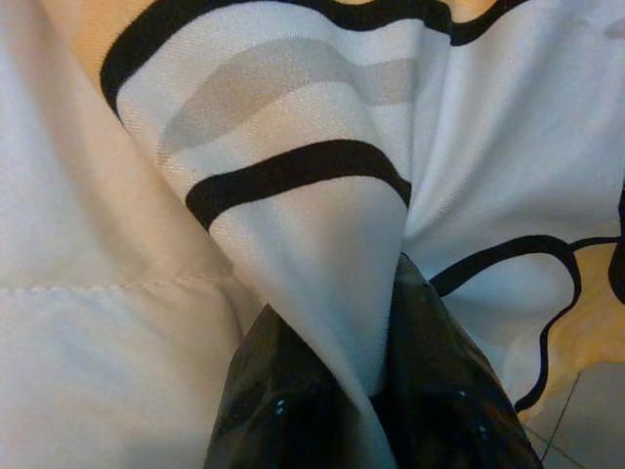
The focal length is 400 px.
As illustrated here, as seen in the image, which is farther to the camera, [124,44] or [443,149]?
[443,149]

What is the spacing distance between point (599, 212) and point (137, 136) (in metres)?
0.114

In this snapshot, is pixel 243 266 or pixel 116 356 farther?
pixel 116 356

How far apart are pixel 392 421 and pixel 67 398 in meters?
0.063

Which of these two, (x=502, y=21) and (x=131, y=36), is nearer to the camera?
(x=131, y=36)

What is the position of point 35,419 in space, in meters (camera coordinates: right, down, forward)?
(-0.053, 0.035, 0.075)

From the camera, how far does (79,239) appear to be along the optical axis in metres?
0.084

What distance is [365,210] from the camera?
0.210 ft

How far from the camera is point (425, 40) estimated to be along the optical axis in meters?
0.084

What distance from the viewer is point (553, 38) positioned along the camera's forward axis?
0.087 meters

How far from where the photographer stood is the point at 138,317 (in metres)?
0.087

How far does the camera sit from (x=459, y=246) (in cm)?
9.9

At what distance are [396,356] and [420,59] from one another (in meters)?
0.060

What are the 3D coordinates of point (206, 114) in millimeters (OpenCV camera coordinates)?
(-18, -19, 64)

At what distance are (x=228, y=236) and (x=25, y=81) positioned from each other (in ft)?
0.181

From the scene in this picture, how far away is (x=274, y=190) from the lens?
0.205 ft

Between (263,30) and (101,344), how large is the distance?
6.9 cm

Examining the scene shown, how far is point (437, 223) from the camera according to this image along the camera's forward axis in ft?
0.298

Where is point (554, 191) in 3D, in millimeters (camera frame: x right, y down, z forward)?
(59, -11, 97)

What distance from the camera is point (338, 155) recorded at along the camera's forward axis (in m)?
0.063

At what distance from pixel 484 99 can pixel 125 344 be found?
95 millimetres
